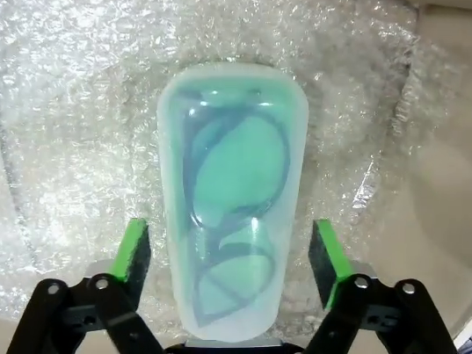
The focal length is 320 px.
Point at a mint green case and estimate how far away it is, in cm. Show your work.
Location: (233, 197)
Endpoints: (164, 205), (296, 200)
Span in the image = √((296 − 164)² + (205 − 200)²) = 132 px
Real span ≈ 6.1 cm
Depth = focal length × real span / span in the image = 320 × 6.1 / 132 = 14.8 cm
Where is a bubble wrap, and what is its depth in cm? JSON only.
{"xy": [62, 90], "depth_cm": 13.5}
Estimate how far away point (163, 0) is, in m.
0.12
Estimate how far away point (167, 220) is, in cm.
14.5
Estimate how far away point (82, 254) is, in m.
0.17
